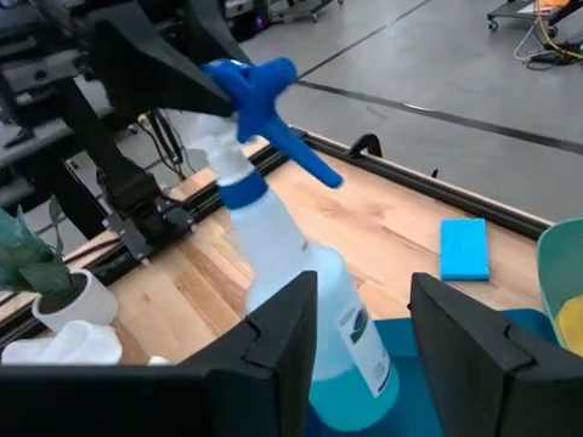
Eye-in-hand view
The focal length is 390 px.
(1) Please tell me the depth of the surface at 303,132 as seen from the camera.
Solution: It's 91.6 cm away.
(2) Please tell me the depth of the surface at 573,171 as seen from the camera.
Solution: It's 174.5 cm away.
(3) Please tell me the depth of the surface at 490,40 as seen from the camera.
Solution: It's 303.4 cm away.
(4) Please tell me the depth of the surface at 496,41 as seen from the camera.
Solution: It's 298.2 cm away.
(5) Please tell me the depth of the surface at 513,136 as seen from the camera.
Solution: It's 207.6 cm away.
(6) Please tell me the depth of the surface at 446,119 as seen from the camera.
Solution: It's 239.7 cm away.
